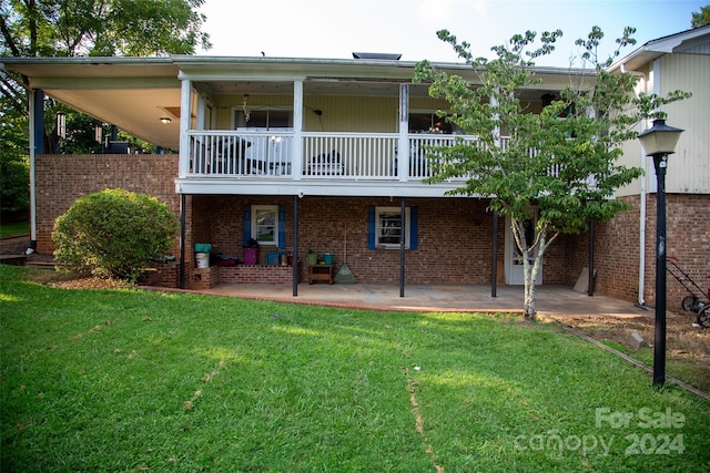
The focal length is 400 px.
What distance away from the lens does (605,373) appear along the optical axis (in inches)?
164

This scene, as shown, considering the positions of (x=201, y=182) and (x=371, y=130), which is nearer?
(x=201, y=182)

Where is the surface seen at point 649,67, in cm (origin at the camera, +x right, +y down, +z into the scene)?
(588, -339, 795)

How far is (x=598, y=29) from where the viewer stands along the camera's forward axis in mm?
6215

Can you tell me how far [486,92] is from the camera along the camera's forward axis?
19.8 feet

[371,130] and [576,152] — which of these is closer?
[576,152]

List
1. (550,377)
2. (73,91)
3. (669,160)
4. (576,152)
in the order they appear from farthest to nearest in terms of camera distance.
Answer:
(73,91) > (669,160) > (576,152) > (550,377)

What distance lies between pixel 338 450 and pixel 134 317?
3893 mm

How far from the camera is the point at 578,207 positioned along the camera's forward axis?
5457mm

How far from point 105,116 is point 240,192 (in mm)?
7134

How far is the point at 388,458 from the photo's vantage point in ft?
8.79

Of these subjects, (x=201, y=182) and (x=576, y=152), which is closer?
(x=576, y=152)

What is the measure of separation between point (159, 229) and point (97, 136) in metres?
9.54

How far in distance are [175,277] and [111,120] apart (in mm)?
7343

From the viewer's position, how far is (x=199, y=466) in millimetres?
2533

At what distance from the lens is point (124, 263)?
7.28 metres

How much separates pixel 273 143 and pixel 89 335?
569cm

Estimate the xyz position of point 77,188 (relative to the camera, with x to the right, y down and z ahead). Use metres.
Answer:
(-6.51, -1.12, 9.34)

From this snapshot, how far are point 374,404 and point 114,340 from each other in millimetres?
3090

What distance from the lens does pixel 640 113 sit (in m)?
5.90

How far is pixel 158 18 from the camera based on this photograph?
14.8 m

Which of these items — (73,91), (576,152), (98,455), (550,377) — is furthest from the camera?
(73,91)

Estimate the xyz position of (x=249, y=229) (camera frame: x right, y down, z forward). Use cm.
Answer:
(-276, -17, 1038)
